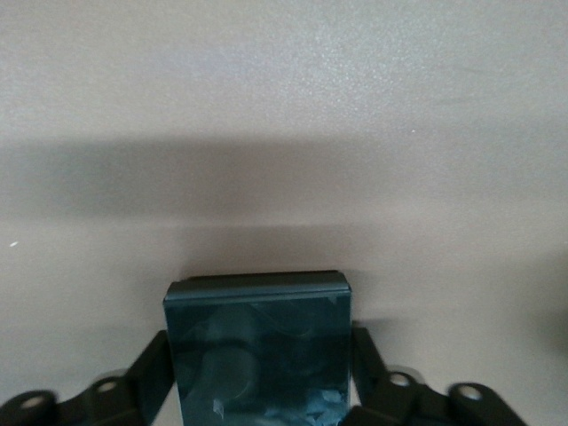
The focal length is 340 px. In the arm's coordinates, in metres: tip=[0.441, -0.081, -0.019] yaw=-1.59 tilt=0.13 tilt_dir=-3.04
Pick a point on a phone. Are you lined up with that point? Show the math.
Phone: at (257, 343)
Spot straight below the gripper: (263, 339)
Offset right in the picture ≈ 0.000 m
Offset up in the picture ≈ 0.020 m
Picture right, in the arm's axes = (cos(yaw), sin(yaw)) = (cos(-1.59), sin(-1.59)) = (-0.019, -1.000)
Picture up, in the arm's axes = (-sin(yaw), cos(yaw)) = (1.000, -0.019)
Move = offset right × picture right + offset up × picture up = 0.000 × (-0.019, -1.000) + 0.020 × (1.000, -0.019) = (0.020, 0.000) m
Goal = tip + move = (0.441, -0.081) + (0.020, 0.000) = (0.461, -0.081) m
Distance to move = √(0.020² + 0.000²) = 0.02000 m
Lined up (within 0.02 m)? 0.02000 ≥ 0.02, so no
